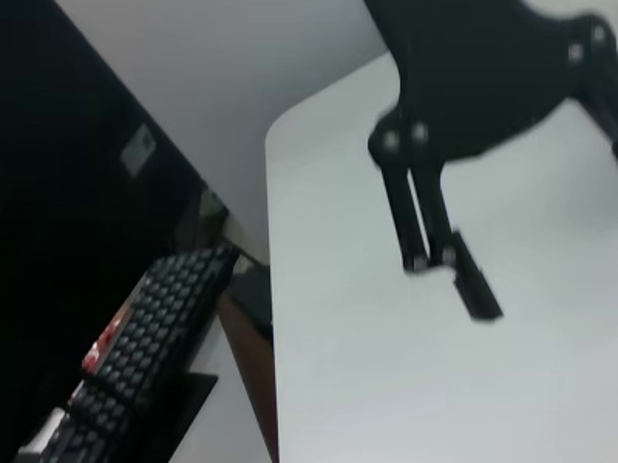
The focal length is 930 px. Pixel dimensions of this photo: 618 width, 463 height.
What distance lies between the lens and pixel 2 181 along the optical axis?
804 millimetres

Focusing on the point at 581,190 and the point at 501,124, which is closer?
the point at 501,124

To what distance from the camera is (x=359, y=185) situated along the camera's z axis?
0.631 m

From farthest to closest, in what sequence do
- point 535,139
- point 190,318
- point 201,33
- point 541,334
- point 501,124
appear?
point 190,318 > point 201,33 > point 535,139 > point 541,334 > point 501,124

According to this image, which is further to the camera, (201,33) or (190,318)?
(190,318)

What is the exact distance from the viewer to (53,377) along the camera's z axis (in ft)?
2.813

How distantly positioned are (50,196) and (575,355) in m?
0.550

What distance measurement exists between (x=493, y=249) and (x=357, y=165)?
0.164 m

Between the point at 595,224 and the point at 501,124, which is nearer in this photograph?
the point at 501,124

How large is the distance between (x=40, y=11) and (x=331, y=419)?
0.504 m

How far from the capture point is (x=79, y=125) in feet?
2.840

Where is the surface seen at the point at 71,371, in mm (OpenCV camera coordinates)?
(-216, 128, 874)

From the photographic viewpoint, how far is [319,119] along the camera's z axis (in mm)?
728

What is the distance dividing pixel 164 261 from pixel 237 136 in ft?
0.795

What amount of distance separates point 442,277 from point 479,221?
4.2 centimetres

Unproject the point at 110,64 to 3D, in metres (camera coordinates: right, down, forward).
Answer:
(-0.174, -0.147, 0.834)

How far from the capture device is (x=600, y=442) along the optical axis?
1.283 feet

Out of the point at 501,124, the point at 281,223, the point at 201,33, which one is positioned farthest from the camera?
the point at 201,33

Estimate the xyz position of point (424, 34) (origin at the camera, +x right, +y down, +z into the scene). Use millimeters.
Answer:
(38, -66, 310)

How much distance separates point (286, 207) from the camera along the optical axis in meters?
0.665

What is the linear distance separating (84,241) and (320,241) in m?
0.340

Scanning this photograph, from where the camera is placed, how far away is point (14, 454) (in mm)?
829

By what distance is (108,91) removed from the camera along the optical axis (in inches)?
35.16
